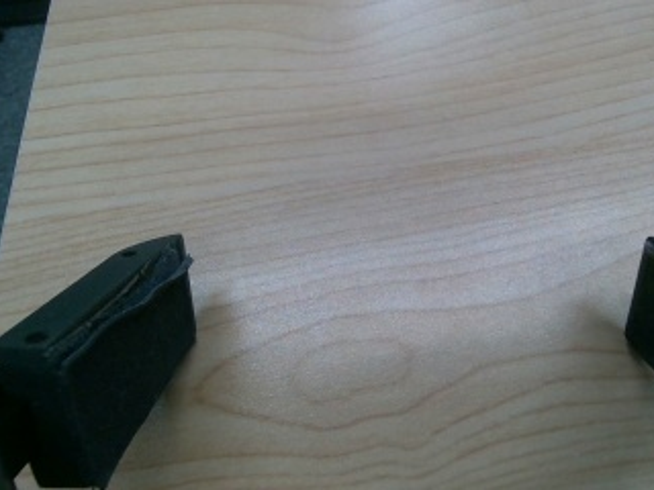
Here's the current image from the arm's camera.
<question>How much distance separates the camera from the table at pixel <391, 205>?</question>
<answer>approximately 109 millimeters</answer>
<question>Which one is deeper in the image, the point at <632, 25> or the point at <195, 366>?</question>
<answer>the point at <632, 25></answer>
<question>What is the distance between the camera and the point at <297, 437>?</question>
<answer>approximately 90 millimeters</answer>
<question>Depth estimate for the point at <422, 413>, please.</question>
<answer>approximately 89 millimeters</answer>
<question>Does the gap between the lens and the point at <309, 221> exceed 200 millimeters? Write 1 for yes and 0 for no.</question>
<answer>0</answer>
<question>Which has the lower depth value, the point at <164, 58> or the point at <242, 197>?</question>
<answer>the point at <242, 197></answer>
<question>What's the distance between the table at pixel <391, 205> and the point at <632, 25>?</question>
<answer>approximately 97 millimeters</answer>
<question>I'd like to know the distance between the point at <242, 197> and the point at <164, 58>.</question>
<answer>approximately 56 millimeters</answer>
